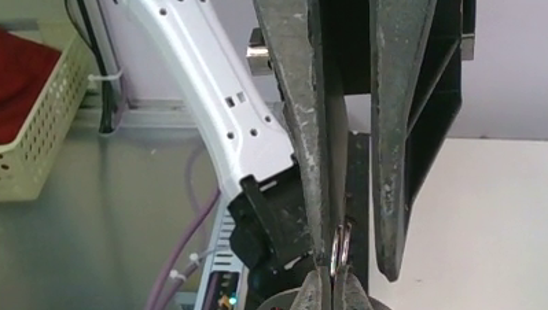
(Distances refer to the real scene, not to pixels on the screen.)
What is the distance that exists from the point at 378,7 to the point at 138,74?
0.692 metres

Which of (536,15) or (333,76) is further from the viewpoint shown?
(536,15)

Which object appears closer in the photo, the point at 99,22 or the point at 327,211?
the point at 327,211

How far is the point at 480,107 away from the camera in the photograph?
30.54 inches

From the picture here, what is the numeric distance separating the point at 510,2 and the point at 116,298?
1.771 feet

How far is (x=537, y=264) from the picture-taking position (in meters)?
0.568

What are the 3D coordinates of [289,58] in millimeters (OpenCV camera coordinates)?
(4, -24, 155)

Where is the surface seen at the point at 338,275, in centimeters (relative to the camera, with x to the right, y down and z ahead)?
(1.6, 2.9, 13.9)

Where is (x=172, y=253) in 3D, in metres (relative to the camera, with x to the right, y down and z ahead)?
(-0.103, 0.101, 0.613)

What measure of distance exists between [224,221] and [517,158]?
35.8 cm

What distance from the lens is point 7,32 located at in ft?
2.841

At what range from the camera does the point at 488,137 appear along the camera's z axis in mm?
801

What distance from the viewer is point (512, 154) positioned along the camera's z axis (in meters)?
0.702

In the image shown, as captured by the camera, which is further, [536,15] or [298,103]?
[536,15]

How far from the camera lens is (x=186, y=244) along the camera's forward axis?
62.0cm

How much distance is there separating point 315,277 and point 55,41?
809 millimetres

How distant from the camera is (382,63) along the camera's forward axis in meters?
0.148

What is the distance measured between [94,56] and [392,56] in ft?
2.447

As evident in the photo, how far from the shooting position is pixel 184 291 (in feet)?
1.893

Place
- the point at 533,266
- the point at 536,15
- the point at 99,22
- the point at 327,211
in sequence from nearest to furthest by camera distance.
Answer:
the point at 327,211 < the point at 533,266 < the point at 536,15 < the point at 99,22

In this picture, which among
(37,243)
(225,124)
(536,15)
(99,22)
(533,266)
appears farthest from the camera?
(99,22)

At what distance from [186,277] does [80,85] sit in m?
0.364

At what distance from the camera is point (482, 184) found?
66.6 cm
